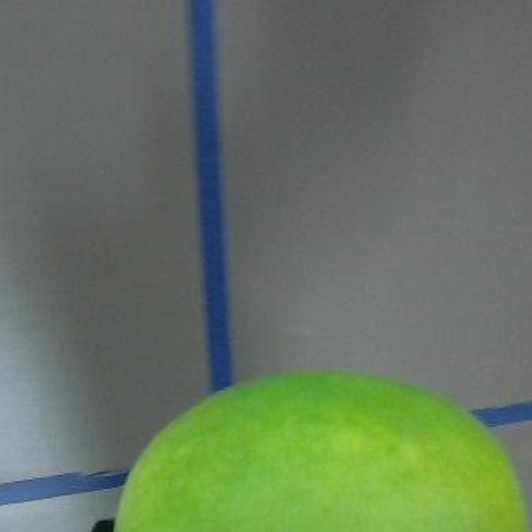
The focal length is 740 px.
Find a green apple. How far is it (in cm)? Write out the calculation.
Pixel: (320, 516)
Opposite edges: (118, 516), (526, 516)
Span in pixels = 526 - 118 = 408 px
Physical span ~ 7.2 cm
Depth = focal length * physical span / span in pixels = 740 * 7.2 / 408 = 13.1 cm
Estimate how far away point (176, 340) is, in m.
0.29
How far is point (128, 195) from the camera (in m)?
0.28
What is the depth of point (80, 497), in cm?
30.5
